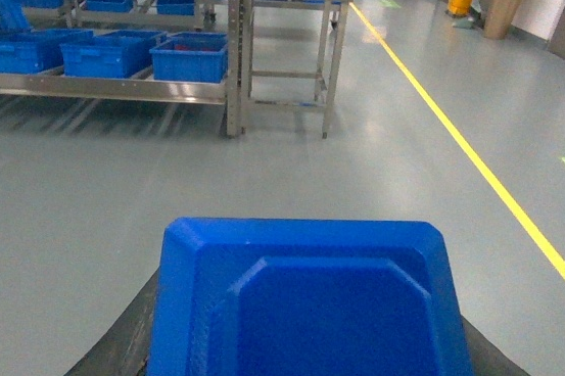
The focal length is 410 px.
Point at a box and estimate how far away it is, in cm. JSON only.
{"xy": [183, 59], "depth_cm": 202.9}
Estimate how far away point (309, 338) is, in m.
0.061
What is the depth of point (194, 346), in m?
0.060
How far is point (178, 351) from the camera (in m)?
0.060
